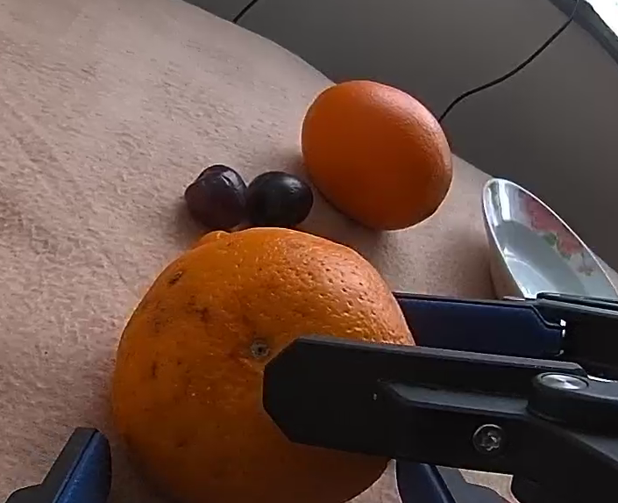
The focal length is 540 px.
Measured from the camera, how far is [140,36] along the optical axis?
0.266 metres

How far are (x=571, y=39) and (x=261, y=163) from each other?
1.464 ft

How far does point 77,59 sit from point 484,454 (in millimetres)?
230

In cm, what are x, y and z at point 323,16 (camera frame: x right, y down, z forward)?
(1.7, -22.2, 47.4)

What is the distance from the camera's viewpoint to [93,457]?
0.101 m

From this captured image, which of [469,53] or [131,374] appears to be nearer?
[131,374]

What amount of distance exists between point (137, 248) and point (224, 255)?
6.3 cm

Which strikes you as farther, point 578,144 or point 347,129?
point 578,144

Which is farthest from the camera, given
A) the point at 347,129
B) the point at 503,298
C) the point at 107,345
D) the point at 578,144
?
the point at 578,144

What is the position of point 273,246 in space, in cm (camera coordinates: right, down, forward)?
(-0.8, -0.1, 12.1)

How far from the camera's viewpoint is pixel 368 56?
508 millimetres

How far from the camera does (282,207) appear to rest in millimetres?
214

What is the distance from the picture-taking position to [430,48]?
19.92 inches

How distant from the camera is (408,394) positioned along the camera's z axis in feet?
0.268

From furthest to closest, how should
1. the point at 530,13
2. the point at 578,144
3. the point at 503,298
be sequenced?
the point at 578,144 → the point at 530,13 → the point at 503,298

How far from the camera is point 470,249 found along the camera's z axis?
12.79 inches

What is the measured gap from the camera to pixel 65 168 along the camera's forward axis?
6.80 inches

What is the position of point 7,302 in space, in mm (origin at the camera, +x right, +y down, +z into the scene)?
(-80, 13, 128)

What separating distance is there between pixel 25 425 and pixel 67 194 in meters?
0.083

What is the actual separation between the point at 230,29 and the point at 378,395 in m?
0.309

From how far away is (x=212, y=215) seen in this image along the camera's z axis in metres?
0.196

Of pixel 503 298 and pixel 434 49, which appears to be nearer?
pixel 503 298

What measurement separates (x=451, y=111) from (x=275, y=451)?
0.520 metres
